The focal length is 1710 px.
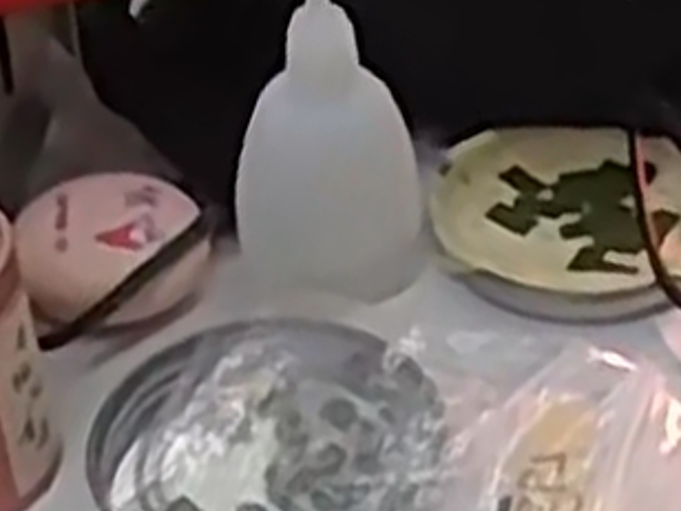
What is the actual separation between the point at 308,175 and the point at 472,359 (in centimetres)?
6.1

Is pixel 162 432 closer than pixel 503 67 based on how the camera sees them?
Yes

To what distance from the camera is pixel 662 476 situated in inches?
15.12

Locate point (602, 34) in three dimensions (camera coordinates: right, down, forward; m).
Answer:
(0.073, -0.061, 0.473)

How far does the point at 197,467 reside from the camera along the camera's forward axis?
0.394 meters

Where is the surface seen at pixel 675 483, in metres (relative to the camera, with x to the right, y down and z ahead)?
(0.076, 0.052, 0.383)

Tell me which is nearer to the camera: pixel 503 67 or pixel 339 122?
pixel 339 122

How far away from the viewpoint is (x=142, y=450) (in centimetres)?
40.0

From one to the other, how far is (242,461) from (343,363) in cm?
3.8

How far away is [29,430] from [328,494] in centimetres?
6.7

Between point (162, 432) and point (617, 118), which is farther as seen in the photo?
point (617, 118)

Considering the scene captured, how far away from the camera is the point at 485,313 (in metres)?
0.424

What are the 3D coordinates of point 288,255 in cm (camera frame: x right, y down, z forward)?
(-1.3, 0.0, 43.2)

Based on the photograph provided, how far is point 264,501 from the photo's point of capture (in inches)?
15.08

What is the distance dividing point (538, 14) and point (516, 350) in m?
0.114

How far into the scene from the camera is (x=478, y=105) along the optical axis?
49.2cm

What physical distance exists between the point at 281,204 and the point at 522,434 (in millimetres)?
88

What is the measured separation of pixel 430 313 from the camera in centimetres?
42.2

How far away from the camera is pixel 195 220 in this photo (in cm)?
44.3

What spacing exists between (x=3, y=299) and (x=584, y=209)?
0.553ft

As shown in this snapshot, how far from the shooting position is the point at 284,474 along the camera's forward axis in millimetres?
388
